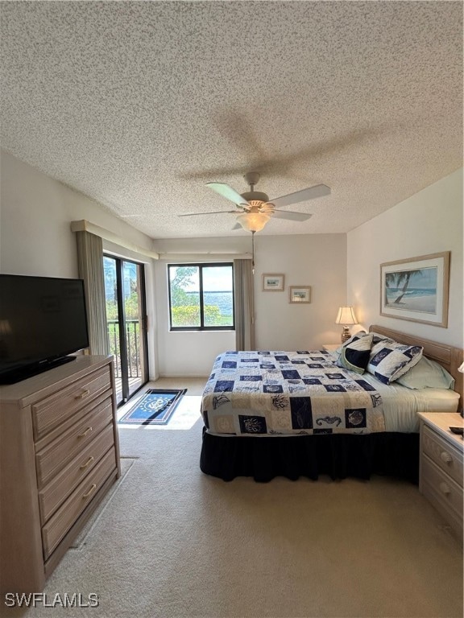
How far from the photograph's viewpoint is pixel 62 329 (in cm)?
194

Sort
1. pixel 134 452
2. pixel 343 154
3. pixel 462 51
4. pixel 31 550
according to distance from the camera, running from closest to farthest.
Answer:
pixel 462 51 → pixel 31 550 → pixel 343 154 → pixel 134 452

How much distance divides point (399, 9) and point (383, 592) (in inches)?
101

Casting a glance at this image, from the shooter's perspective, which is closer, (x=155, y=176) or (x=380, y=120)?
(x=380, y=120)

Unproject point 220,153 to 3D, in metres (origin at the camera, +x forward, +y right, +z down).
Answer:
(1.88, -0.08, -1.11)

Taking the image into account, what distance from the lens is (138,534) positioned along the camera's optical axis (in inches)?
68.0

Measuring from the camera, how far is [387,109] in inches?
56.6

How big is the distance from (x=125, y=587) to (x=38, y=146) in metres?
2.69

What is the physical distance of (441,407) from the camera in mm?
2123

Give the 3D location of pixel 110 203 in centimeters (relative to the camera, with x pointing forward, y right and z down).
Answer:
(291, -133, -116)

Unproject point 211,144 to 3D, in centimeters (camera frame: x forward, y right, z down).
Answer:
(177, -14, -110)

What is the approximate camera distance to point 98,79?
3.95 feet

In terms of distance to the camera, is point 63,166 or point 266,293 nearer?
point 63,166

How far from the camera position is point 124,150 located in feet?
6.01

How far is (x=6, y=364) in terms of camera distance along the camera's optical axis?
1.50 m

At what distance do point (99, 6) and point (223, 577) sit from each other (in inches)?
102

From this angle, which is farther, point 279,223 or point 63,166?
point 279,223

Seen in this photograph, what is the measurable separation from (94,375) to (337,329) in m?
3.98

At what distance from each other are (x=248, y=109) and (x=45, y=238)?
182cm

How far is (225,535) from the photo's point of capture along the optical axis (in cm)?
171

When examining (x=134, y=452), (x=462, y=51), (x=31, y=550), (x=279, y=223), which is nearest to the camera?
(x=462, y=51)

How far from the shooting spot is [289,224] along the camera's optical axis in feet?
12.7

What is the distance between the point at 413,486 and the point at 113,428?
8.04ft
